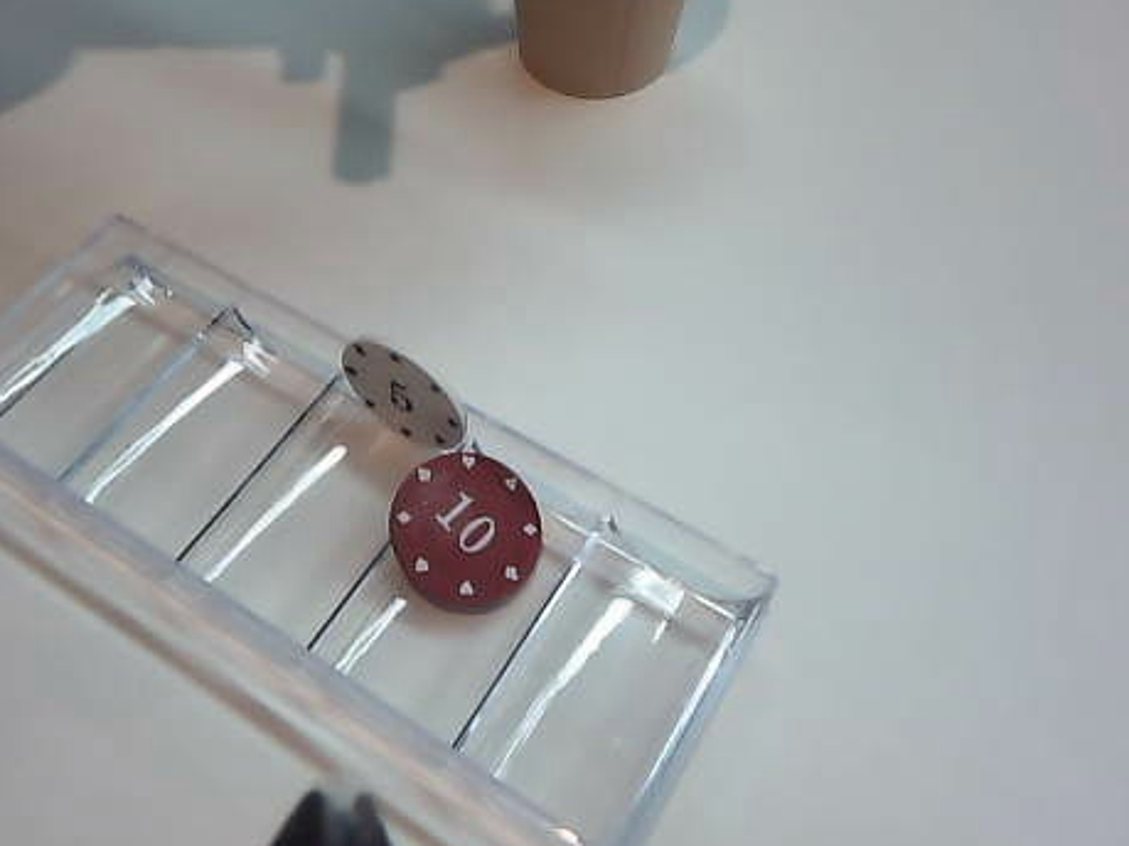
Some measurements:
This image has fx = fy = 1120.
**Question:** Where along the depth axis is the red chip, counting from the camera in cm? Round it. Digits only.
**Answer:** 27

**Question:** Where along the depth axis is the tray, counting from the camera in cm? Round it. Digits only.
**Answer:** 29

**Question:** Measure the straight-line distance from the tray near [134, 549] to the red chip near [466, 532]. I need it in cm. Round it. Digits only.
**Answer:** 9

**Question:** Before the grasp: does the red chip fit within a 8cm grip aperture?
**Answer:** Yes

